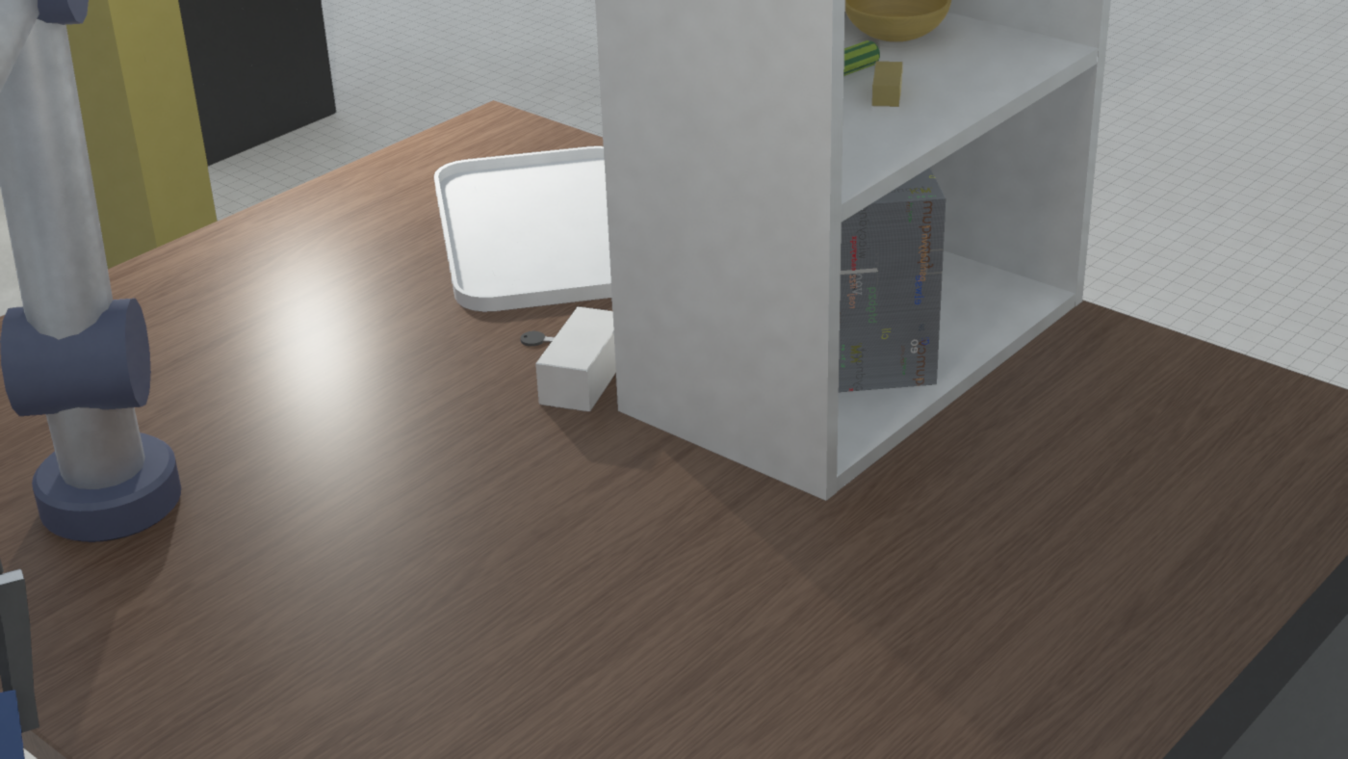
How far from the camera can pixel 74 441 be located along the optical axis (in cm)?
135.2

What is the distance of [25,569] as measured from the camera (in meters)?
1.349

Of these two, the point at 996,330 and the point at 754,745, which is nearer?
the point at 754,745

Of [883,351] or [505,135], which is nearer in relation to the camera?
[883,351]

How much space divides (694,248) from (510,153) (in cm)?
62.3

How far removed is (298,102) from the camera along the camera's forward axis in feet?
11.929

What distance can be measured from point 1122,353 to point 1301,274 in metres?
1.607

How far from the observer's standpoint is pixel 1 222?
2958 mm

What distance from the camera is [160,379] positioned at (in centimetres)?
157.3

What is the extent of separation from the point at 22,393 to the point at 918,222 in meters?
0.671

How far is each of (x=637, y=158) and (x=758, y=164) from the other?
115mm

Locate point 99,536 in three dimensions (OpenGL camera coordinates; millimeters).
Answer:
(-424, -116, -1368)

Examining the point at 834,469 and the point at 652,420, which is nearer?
the point at 834,469

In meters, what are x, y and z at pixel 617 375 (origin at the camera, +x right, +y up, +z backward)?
(-0.045, 0.003, -1.489)

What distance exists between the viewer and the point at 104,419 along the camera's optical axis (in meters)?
1.348

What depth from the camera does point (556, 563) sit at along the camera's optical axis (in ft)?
4.378

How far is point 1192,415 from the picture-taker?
1474 mm
